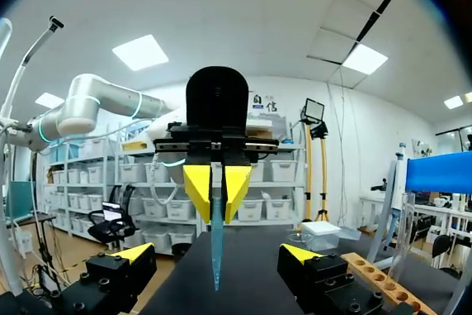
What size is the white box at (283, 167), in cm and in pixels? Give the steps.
Actual span ≈ 22.5 cm
Edges: (283, 160), (283, 181)
Apparent span = 181 - 160 = 21 px
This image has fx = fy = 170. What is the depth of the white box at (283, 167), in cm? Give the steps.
Distance = focal length * actual span / apparent span = 170 * 22.5 / 21 = 182.1 cm
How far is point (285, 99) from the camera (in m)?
2.262
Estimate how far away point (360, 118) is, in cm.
207.6
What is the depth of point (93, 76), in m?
0.350
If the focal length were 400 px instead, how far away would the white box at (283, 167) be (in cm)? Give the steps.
Distance = focal length * actual span / apparent span = 400 * 22.5 / 21 = 428.6 cm
